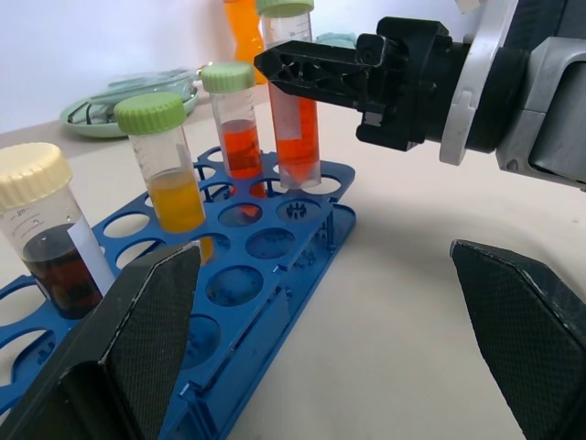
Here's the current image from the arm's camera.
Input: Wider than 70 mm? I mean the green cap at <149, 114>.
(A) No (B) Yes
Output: A
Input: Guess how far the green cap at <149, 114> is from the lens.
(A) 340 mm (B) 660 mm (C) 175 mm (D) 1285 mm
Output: C
